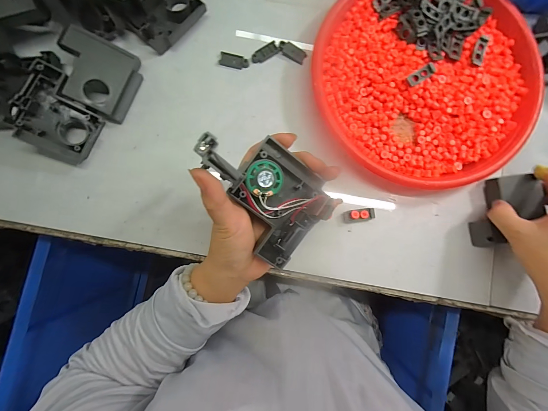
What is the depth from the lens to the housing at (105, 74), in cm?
29.2
